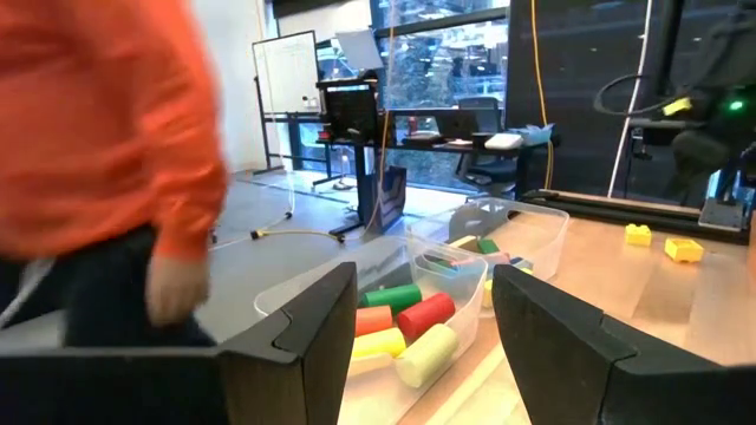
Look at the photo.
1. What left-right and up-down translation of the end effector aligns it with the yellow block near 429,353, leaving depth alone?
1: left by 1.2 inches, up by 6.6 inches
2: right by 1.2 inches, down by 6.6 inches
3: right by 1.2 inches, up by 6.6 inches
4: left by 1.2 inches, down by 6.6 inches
2
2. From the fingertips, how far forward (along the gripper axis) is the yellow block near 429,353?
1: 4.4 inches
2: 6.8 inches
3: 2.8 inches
2
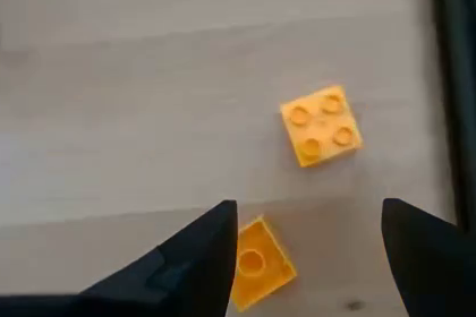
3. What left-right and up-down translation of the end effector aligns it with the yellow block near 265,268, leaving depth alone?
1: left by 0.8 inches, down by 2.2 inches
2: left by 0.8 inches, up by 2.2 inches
1
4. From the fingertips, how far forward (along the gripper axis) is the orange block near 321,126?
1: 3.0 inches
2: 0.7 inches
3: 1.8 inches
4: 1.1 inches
1
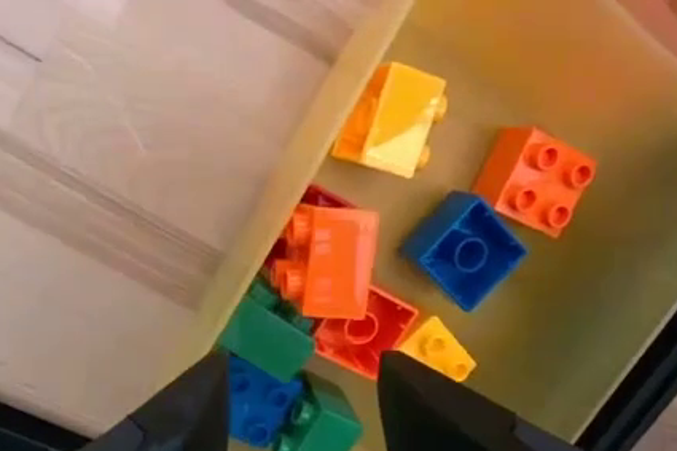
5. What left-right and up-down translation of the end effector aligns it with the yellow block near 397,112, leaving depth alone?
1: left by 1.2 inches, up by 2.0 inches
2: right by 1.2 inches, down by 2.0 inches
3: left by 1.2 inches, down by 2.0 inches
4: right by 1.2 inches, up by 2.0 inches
4
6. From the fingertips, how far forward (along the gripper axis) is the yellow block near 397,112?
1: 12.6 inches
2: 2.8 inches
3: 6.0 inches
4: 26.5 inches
2
